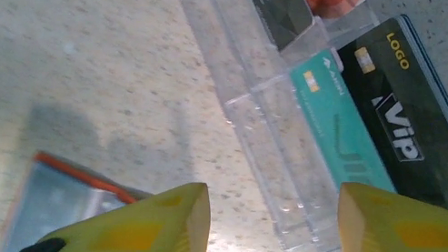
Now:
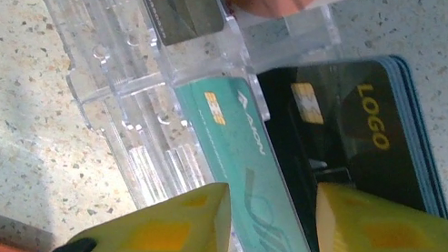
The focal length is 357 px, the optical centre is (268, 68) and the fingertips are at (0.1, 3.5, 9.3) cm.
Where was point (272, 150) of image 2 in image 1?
[348, 90]
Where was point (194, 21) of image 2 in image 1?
[295, 27]
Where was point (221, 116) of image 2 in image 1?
[315, 85]
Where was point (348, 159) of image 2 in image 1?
[392, 87]
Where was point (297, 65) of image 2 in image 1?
[356, 38]
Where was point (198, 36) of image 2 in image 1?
[298, 36]
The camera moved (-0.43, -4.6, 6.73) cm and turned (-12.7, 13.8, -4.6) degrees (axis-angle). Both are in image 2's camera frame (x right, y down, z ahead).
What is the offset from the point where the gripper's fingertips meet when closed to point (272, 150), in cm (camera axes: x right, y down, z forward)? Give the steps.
In image 1: (348, 90)
Lens distortion: small
Corrected for the turn = (348, 90) rotated by (12.7, -13.8, 4.6) degrees = (262, 13)
Shift in y = 13 - 150 = -137 px
Pixels from centre = 13 - 68 = -55 px
Depth = (focal length * move down - pixels from centre * move ahead) / shift = (357 * (-4.6) - (-55) * 6.73) / (-137) = (-1642.2 - (-370.15)) / (-137) = -1272.05 / (-137) = 9.3 cm
Right of the camera = (x - centre x) * depth / focal length = (272 - 268) * 9.3 / 357 = 0.1 cm
Down from the camera = (y - centre y) * depth / focal length = (150 - 68) * 9.3 / 357 = 2.1 cm
Offset = (right, down, depth) - fingertips = (0.1, 2.1, 9.3) - (0.1, 3.5, 9.3) = (0.0, -1.4, 0.0) cm
If I closed now, would that point be between the fingertips? maybe
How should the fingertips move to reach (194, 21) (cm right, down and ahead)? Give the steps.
In image 1: (295, 27)
Lens distortion: small
Corrected for the turn = (295, 27) rotated by (12.7, -13.8, 4.6) degrees = (214, -59)
Shift in y = -59 - 21 = -80 px
Pixels from centre = -59 - 68 = -127 px
Depth = (focal length * move down - pixels from centre * move ahead) / shift = (357 * (-4.6) - (-127) * 6.73) / (-80) = (-1642.2 - (-854.71)) / (-80) = -787.49 / (-80) = 9.8 cm
Right of the camera = (x - centre x) * depth / focal length = (194 - 268) * 9.8 / 357 = -2.0 cm
Down from the camera = (y - centre y) * depth / focal length = (21 - 68) * 9.8 / 357 = -1.3 cm
Offset = (right, down, depth) - fingertips = (-2.0, -1.3, 9.8) - (0.1, 3.5, 9.3) = (-2.1, -4.8, 0.5) cm
If I closed now, would that point be between the fingertips? no
